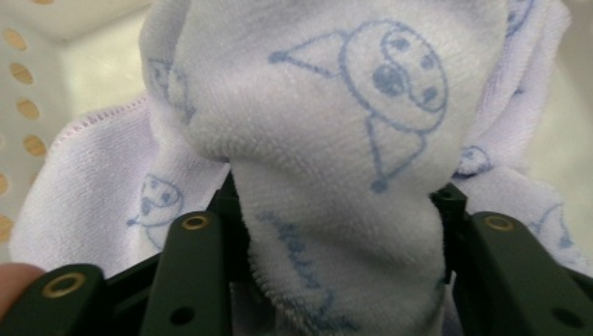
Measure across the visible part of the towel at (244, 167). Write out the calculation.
True size: about 15.4 cm
Endpoints: (44, 167), (522, 167)
Size in pixels = 522 - 44 = 478 px
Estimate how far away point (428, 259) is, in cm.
6.7
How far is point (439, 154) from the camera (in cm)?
6.3
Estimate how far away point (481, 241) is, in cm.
6.6
